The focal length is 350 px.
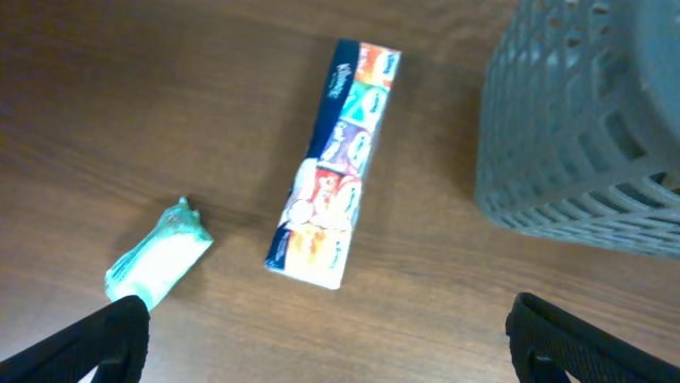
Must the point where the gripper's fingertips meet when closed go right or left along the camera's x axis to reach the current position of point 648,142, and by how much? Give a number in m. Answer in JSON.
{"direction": "right", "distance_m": 0.133}

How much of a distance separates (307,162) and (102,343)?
0.285 meters

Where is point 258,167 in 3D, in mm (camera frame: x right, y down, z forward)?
(-95, -29, 403)

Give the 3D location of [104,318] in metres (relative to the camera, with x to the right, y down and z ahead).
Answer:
(-0.050, 0.027, 0.073)

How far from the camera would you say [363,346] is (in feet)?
1.170

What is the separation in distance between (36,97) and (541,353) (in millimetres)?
555

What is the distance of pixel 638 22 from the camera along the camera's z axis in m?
0.136

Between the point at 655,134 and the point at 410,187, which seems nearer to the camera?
the point at 655,134

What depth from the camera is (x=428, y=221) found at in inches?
15.50

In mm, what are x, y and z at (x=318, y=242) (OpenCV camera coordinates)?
(-21, 46, 322)

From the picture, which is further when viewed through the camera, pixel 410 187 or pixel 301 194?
pixel 410 187

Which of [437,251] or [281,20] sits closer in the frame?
[437,251]

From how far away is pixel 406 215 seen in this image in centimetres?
39.5

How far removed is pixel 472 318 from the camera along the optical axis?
36.8 centimetres

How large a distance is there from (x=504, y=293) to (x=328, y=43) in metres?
0.370

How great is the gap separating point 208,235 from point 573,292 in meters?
0.398

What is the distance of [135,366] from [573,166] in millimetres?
241

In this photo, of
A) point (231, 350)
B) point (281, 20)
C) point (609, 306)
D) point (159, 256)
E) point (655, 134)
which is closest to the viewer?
point (655, 134)

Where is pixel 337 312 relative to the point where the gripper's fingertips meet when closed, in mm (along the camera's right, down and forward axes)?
(-2, 93, 269)

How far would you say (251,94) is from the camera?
427 millimetres

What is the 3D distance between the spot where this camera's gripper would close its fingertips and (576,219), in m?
0.228

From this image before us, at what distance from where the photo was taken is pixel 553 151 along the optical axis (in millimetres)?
227

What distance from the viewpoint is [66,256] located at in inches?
14.49

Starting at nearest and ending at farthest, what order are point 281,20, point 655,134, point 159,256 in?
point 655,134 → point 159,256 → point 281,20

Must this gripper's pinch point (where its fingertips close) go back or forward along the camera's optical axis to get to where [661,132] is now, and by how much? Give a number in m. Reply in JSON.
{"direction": "forward", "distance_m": 0.041}

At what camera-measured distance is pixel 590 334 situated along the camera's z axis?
6.5 centimetres

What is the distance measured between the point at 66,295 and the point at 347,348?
30.0 centimetres
